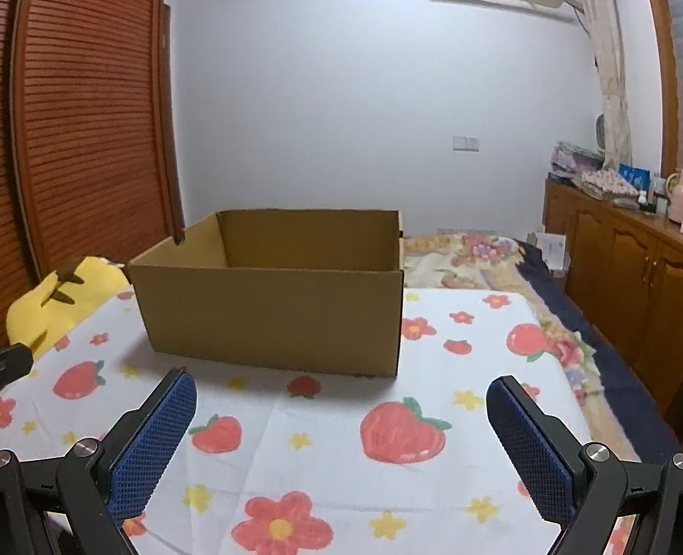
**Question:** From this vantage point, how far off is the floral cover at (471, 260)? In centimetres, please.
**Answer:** Roughly 133.4 centimetres

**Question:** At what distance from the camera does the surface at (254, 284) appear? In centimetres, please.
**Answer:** Roughly 32.6 centimetres

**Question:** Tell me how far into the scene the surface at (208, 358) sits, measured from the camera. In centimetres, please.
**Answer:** Roughly 38.5 centimetres

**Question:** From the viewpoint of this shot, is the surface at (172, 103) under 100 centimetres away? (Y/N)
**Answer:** N

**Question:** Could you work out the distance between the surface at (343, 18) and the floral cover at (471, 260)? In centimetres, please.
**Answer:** Roughly 165.9 centimetres

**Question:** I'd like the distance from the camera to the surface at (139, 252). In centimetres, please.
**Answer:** Roughly 114.0 centimetres

